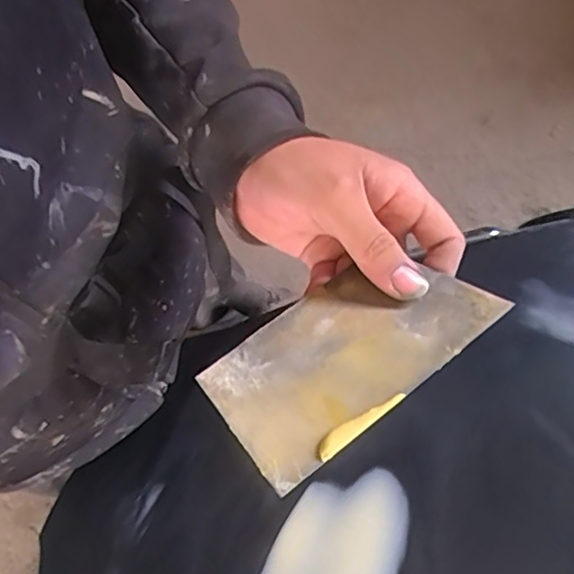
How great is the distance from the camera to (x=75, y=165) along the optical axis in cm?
30.3

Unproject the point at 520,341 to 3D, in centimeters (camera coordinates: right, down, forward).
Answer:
(22.7, 5.3, 57.6)

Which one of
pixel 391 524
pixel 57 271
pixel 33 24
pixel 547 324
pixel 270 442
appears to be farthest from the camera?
pixel 547 324

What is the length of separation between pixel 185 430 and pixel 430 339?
13.97 inches

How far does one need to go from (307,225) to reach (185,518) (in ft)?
1.18

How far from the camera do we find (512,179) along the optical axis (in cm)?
178.0

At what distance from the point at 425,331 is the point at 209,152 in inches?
6.14

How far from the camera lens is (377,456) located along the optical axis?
1.777ft

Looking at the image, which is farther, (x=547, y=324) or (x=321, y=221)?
(x=547, y=324)

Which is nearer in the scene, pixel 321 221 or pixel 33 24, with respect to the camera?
pixel 33 24

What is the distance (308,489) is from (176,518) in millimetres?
128

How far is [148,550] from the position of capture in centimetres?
54.3

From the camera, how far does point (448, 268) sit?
0.32 meters

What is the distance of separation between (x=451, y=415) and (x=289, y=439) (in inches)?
12.46

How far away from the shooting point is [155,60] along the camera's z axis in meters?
0.35

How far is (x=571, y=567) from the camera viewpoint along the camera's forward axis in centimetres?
48.7

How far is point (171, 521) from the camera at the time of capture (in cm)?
54.9

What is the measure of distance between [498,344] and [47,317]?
0.42 meters

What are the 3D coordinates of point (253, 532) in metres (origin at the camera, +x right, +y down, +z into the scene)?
(-0.030, 0.219, 0.528)

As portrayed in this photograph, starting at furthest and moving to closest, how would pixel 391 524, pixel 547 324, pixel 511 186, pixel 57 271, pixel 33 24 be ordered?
1. pixel 511 186
2. pixel 547 324
3. pixel 391 524
4. pixel 57 271
5. pixel 33 24

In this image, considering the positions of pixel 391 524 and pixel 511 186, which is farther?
pixel 511 186

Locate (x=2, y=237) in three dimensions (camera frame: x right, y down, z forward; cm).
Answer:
(-11.2, -2.0, 23.4)

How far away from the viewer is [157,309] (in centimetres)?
42.6
